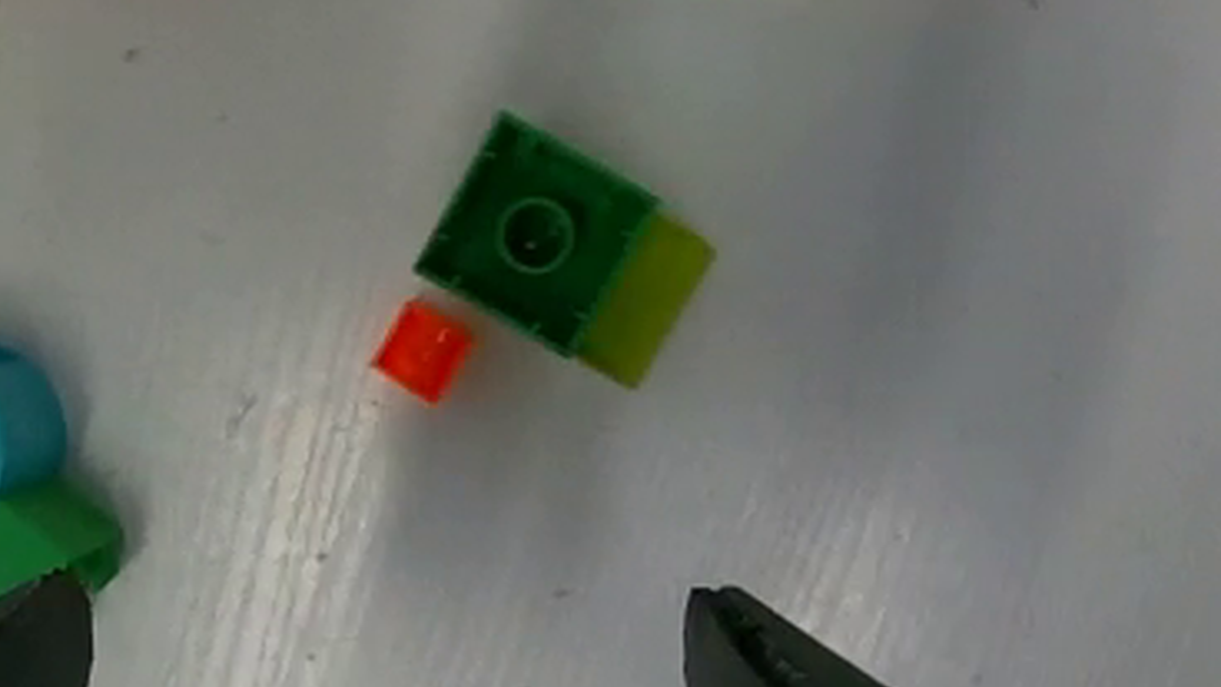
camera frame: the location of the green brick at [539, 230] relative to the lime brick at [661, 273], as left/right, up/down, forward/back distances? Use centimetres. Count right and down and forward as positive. [-2.6, -0.4, -2.4]
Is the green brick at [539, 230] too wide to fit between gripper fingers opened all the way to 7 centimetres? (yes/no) no
